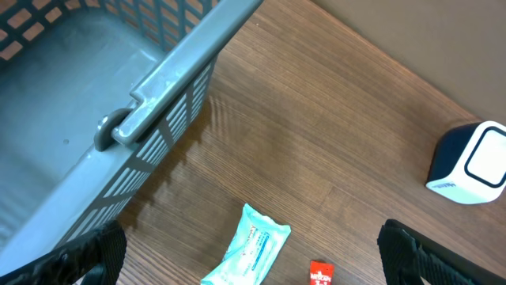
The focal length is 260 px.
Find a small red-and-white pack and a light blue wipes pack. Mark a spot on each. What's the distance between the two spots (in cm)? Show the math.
Small red-and-white pack: pixel (322, 269), depth ~ 38.6 cm
Light blue wipes pack: pixel (258, 240), depth ~ 35.7 cm
Gap across the image ~ 11.1 cm
Depth gap = 38.6 - 35.7 = 2.9 cm
Total distance = sqrt(gap across the image**2 + depth gap**2) = sqrt(11.1**2 + 2.9**2) = 11.5 cm
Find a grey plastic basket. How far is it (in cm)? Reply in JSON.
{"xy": [93, 51], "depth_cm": 36.3}
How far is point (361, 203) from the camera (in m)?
0.421
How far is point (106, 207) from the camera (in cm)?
22.5
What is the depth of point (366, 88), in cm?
46.9
